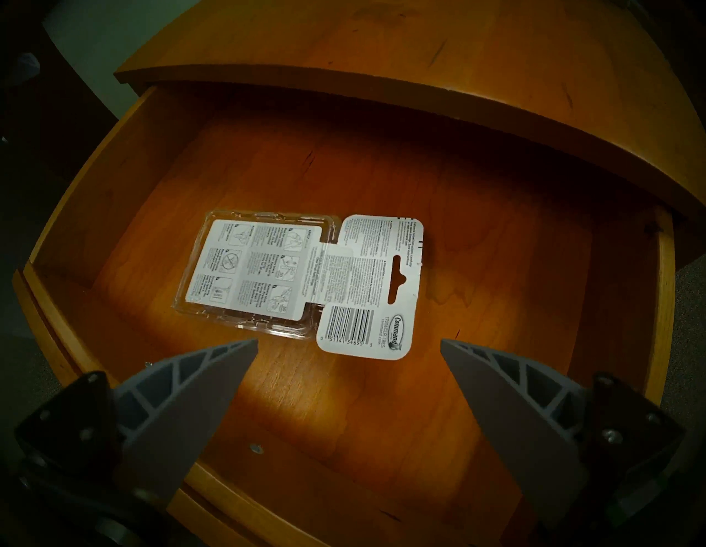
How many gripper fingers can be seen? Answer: Two
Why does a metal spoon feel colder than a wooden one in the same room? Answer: Metal conducts heat away from your hand faster than wood does.
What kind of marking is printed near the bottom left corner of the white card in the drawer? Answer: A black-and-white striped barcode
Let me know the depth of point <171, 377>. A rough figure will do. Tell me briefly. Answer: The z-distance from the camera to point <171, 377> is 0.07 metres.
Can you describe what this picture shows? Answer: A two-fingered gripper is held over an open wooden drawer containing a clear plastic package with a white printed card.
